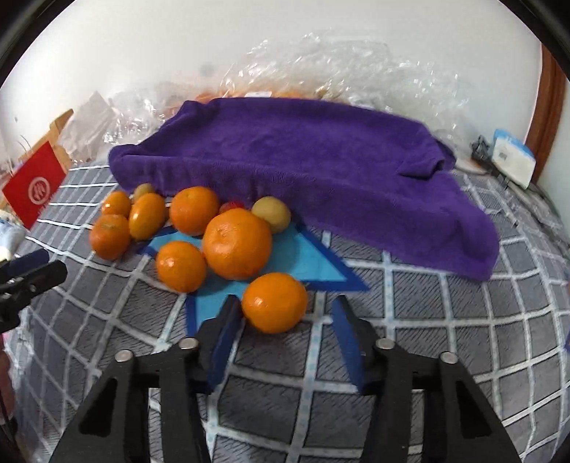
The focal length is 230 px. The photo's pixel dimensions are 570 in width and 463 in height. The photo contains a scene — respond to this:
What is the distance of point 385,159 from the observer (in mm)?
221

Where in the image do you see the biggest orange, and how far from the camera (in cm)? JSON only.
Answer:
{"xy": [237, 243], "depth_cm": 11.8}

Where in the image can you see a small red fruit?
(232, 205)

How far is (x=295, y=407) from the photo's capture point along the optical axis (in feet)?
0.270

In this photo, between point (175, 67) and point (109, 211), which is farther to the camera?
point (175, 67)

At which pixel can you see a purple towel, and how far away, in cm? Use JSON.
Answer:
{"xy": [300, 155], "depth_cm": 22.6}

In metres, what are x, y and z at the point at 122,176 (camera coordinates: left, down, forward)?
(0.182, -0.064, 0.200)

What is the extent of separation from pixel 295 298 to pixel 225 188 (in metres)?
0.105

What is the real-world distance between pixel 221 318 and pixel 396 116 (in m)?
0.307

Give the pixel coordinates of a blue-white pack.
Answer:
[512,163]

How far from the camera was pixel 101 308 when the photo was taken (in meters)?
0.117

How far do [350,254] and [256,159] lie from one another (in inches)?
5.57

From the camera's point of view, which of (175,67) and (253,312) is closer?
(253,312)

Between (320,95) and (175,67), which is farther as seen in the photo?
(175,67)

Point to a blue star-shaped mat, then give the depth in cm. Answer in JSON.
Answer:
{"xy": [311, 261], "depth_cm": 14.4}

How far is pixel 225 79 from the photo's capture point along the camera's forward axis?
13.78 inches

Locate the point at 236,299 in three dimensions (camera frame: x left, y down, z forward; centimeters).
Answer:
(2.5, 3.4, 10.8)

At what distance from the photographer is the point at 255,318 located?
10.3 cm

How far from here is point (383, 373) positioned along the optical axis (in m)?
0.060

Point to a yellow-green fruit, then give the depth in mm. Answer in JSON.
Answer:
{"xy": [272, 215], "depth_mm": 146}

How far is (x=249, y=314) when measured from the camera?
0.105 meters

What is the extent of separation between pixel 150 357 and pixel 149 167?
18.4cm

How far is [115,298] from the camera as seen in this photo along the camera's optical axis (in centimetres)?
12.3
